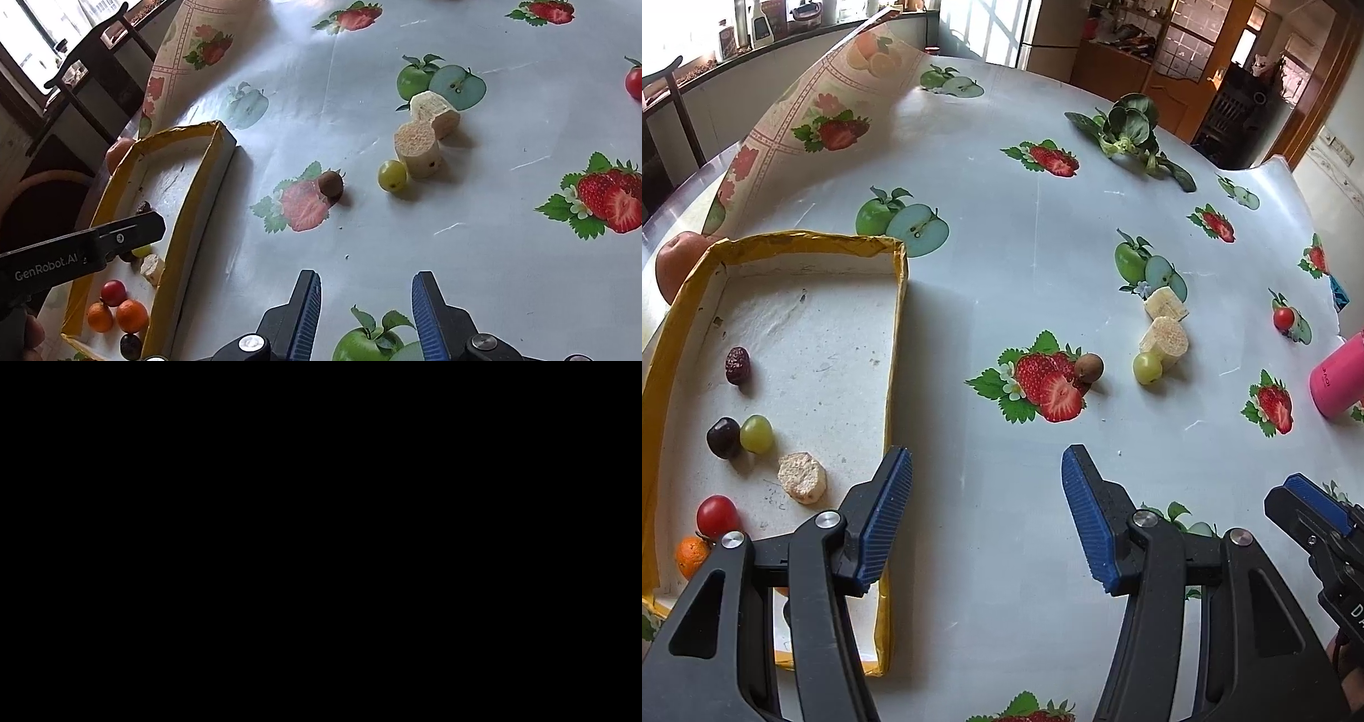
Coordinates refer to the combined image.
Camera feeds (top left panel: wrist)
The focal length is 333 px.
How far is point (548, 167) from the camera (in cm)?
23.0
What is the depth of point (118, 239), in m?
0.146
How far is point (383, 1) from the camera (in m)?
0.406
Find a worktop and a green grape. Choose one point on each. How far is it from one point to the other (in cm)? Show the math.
Worktop: pixel (516, 255), depth ≈ 20.3 cm
Green grape: pixel (392, 175), depth ≈ 26.0 cm
Difference in the image plane ≈ 9.6 cm
Depth difference = 26.0 − 20.3 = 5.7 cm
Straight-line distance = √(difference in the image plane² + depth difference²) = √(9.6² + 5.7²) = 11.2 cm
